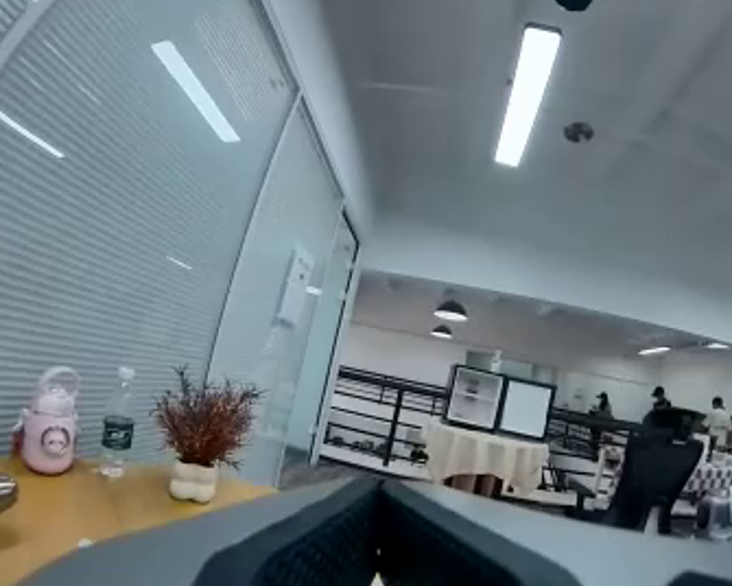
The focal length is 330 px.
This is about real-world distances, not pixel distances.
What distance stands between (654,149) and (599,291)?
5.194 ft

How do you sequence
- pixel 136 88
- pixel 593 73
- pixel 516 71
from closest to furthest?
pixel 136 88 < pixel 516 71 < pixel 593 73

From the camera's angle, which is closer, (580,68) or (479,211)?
(580,68)

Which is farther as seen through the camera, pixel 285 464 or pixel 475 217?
pixel 475 217

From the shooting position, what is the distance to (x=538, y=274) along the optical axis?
3275 mm

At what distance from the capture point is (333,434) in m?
3.950

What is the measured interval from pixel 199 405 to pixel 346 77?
239.4 centimetres

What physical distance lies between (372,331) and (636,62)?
14.449 ft

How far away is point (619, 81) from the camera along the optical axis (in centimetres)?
209.1

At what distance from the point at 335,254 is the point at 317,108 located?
1.256 m

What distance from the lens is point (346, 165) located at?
8.399ft

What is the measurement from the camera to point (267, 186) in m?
1.499

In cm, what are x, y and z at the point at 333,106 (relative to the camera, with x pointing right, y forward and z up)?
(-22.2, 207.5, 125.2)

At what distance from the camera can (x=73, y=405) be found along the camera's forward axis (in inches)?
19.94

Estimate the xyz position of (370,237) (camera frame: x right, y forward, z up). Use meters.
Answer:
(0.047, 3.674, 0.626)

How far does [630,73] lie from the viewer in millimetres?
1975

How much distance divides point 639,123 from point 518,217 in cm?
156.4

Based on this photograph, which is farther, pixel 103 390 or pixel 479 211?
pixel 479 211

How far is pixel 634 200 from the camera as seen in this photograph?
10.706 feet

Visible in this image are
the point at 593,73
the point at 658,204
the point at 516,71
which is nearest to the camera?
the point at 516,71

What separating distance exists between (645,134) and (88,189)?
3.959 metres

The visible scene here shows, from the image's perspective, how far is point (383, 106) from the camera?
3.032 m

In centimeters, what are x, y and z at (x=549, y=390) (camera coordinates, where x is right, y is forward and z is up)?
(138.6, 221.4, -71.7)
